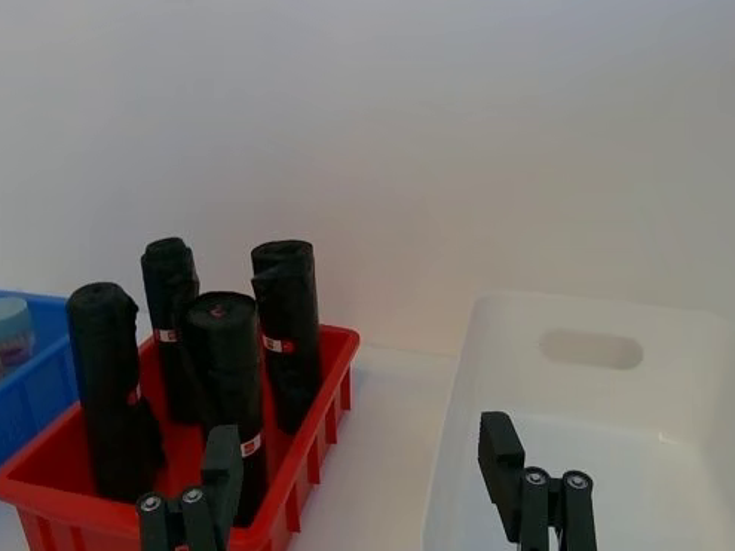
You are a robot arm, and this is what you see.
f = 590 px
1. How far into the scene is the point at (121,131), counting from the camera in meters?
Roughly 0.596 meters
2. Check whether the distance from the camera to the point at (685,72) exceeds 0.3 meters. Answer yes or no.
Yes
3. Please tell me the depth of the point at (643,15) as seen from the camera. Report lengths in meters.
Roughly 0.442 meters
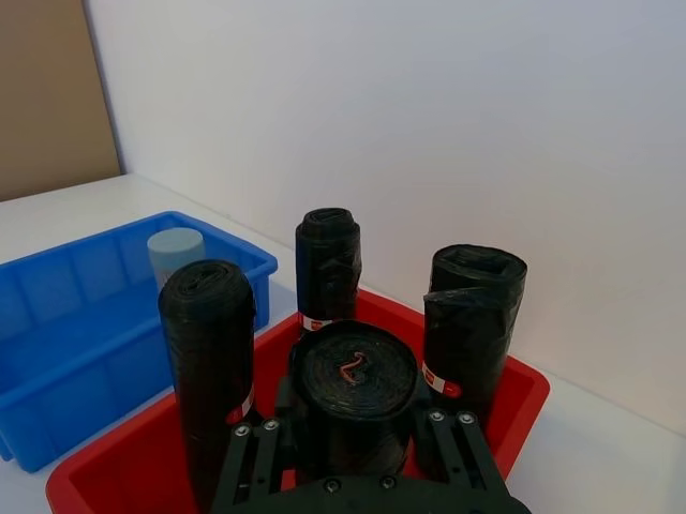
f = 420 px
4. How far into the scene is the point at (26,323), counting from the camera in meters?
Roughly 0.387 meters
5. Check whether the distance from the camera to the point at (61,248) exceeds 0.3 meters. Answer yes or no.
Yes
6. Please tell me the depth of the point at (286,163) as seen from the camera. Report lengths in meters.
Roughly 0.496 meters
